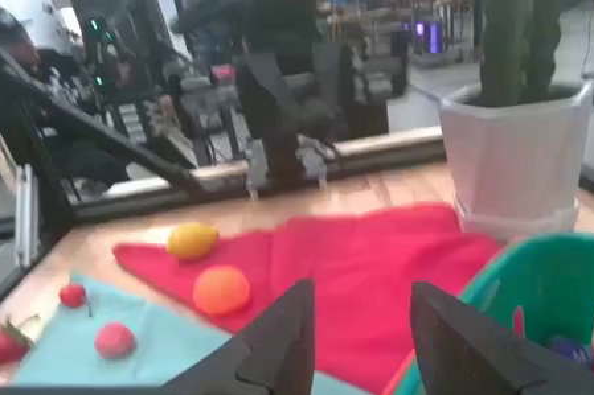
1. From the tips of the fingers, how far is it to the orange at x=222, y=286? (Unit: millimetres)
~313 mm
2. Say how far the tool tip is from the basket at x=569, y=272. (Unit: millimetres)
~224 mm
3. With respect to the gripper, is the lemon at x=192, y=238 located on the left or on the right?
left
4. What advance is still needed to bring the fingertips level with the lemon at x=192, y=238? (Unit: millimetres)
~368 mm
